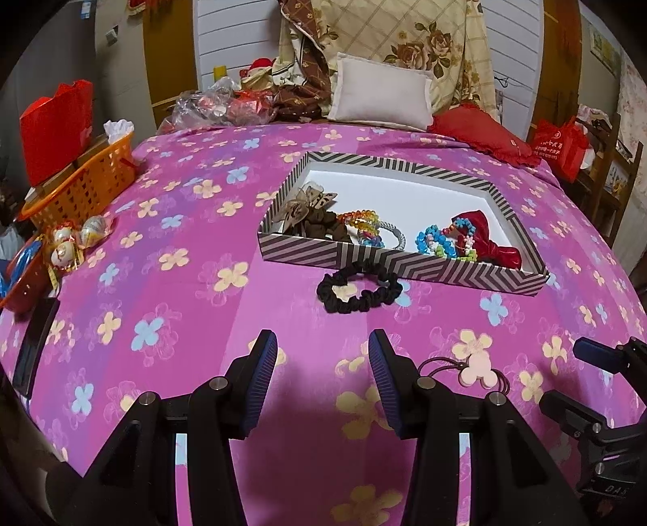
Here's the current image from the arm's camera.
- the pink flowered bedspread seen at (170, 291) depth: 224 mm
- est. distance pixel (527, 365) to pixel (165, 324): 348 mm
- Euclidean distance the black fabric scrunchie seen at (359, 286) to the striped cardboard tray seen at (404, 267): 47 mm
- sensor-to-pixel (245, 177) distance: 379 mm
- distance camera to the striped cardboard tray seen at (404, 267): 224 mm
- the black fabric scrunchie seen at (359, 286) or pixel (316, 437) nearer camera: pixel (316, 437)
